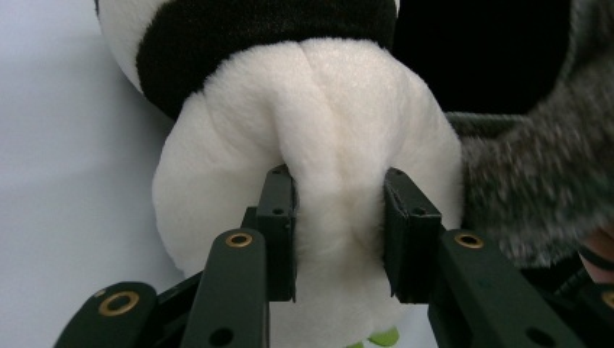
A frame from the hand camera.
[INFO] lens-to-point at (190, 32) distance: 9.9 cm
[INFO] the point at (462, 253) distance from viewpoint: 6.5 cm
[INFO] the point at (546, 151) depth (from camera): 12.9 cm
[INFO] est. distance the point at (410, 199) to the point at (323, 38): 5.5 cm
[INFO] distance camera to the point at (323, 38): 9.6 cm
[INFO] real distance the point at (462, 253) to the point at (546, 151): 9.6 cm
[INFO] the point at (410, 199) camera range: 8.2 cm
